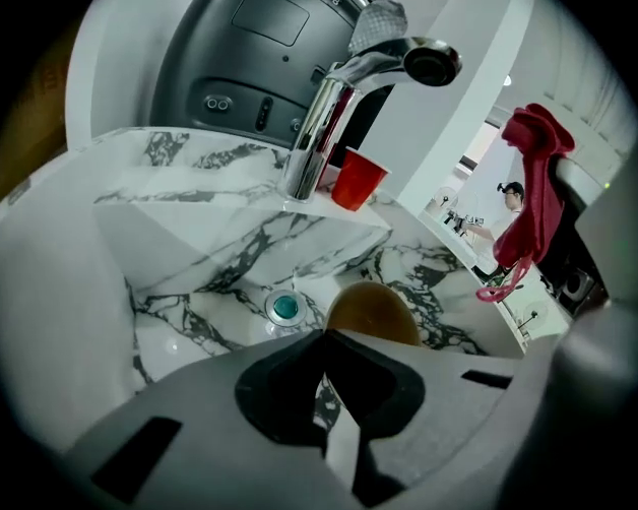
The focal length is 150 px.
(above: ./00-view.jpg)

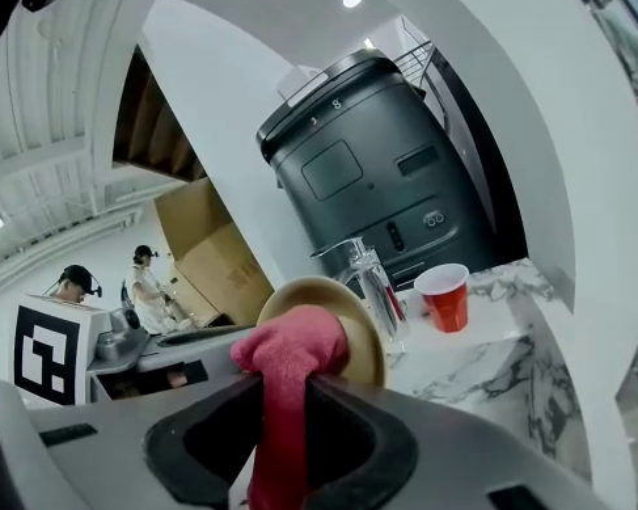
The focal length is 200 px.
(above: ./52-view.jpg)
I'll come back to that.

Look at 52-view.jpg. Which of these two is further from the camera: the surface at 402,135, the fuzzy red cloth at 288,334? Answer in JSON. {"answer": "surface at 402,135"}
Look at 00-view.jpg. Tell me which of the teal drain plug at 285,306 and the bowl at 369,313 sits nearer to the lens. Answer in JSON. {"answer": "bowl"}
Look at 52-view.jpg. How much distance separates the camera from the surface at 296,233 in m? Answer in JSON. {"answer_m": 0.896}
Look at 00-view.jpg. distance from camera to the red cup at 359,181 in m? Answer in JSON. {"answer_m": 0.193}
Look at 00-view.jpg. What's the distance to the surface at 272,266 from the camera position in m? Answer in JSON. {"answer_m": 0.198}
